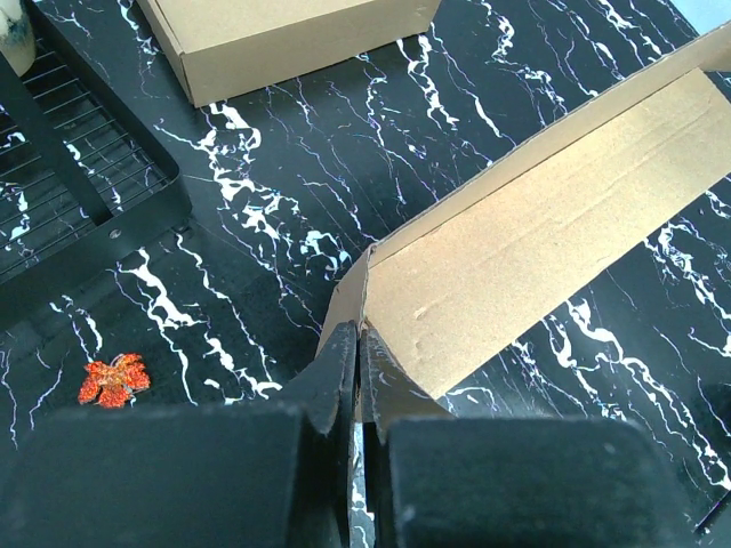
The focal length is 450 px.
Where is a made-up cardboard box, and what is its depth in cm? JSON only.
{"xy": [471, 273], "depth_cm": 19.5}
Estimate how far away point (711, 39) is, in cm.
23.8
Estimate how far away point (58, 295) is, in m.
0.304
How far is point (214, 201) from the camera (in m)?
0.376
